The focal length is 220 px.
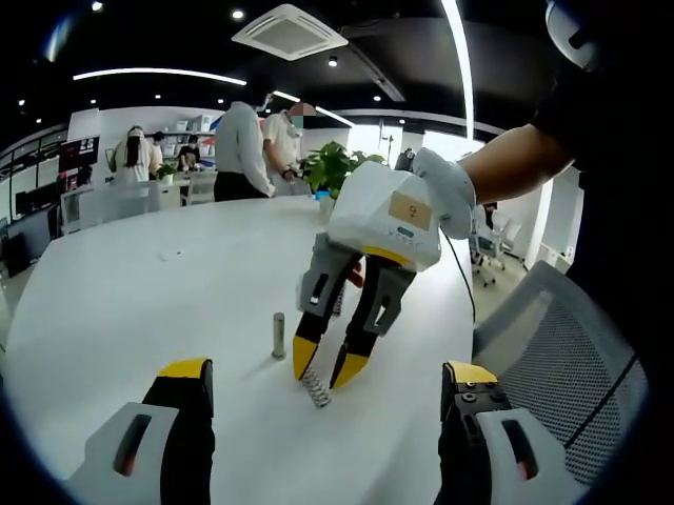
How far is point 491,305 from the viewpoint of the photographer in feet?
6.48

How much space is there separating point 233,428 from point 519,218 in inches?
215.39

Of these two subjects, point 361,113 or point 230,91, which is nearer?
point 230,91

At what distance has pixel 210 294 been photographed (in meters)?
0.31

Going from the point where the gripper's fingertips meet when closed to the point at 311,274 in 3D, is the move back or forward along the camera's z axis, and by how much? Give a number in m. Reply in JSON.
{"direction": "forward", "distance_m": 0.056}

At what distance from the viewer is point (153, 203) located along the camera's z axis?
797 mm

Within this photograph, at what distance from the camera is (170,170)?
2.31 metres

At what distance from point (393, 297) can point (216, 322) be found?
22.5 centimetres

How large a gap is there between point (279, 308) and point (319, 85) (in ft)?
16.89

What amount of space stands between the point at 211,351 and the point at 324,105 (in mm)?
6097

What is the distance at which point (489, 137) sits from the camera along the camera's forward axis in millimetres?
3424

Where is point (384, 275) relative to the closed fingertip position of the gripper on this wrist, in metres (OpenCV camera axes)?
(0.038, -0.049, 0.058)

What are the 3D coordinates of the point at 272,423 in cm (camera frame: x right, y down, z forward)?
(-5.2, 14.0, 15.2)

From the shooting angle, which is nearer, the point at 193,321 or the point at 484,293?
the point at 193,321

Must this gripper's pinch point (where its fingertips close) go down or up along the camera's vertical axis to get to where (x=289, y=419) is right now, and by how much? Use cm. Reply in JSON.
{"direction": "down", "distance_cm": 8.0}

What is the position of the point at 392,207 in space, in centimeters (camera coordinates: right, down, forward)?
(3.0, -2.8, 10.8)

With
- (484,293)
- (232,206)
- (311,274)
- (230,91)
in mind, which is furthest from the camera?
(230,91)

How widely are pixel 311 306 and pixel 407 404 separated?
0.14 meters

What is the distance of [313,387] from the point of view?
7.72 inches

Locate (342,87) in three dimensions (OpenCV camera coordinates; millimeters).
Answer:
(222, -3778, 3725)

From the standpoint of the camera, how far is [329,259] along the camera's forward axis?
0.17m

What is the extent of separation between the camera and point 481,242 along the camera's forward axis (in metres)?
2.39

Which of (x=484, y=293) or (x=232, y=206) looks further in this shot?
(x=484, y=293)

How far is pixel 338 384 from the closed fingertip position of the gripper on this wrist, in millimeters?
80

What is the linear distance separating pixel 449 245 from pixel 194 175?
111.50 inches

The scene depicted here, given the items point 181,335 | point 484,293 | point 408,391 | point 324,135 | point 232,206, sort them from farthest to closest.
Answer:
point 324,135 → point 484,293 → point 232,206 → point 181,335 → point 408,391

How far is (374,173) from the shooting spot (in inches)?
5.06
